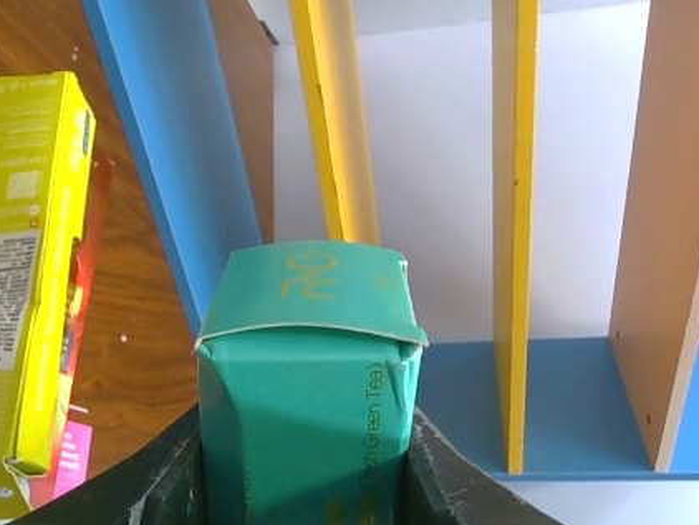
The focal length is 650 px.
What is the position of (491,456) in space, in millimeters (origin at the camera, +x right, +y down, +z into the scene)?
(137, 188, 615)

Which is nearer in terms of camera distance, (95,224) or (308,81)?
(95,224)

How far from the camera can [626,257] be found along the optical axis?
25.61 inches

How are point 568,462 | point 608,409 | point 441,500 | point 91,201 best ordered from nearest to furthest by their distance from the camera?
point 441,500 < point 91,201 < point 568,462 < point 608,409

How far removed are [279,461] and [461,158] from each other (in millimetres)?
788

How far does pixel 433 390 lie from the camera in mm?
702

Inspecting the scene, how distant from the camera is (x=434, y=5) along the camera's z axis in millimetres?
852

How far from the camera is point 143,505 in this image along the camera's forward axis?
0.272 feet

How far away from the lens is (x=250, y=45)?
767mm

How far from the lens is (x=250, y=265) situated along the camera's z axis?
0.424 ft

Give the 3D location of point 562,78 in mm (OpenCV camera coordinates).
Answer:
(277, -238, 857)

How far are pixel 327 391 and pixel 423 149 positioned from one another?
0.791 metres

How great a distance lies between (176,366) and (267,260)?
0.407 meters

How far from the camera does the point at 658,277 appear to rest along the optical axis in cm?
55.1

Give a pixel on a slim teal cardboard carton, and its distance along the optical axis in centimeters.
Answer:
(303, 338), 10.7 centimeters

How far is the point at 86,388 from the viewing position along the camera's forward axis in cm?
38.3

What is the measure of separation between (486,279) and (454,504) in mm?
758

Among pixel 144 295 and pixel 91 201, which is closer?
pixel 91 201
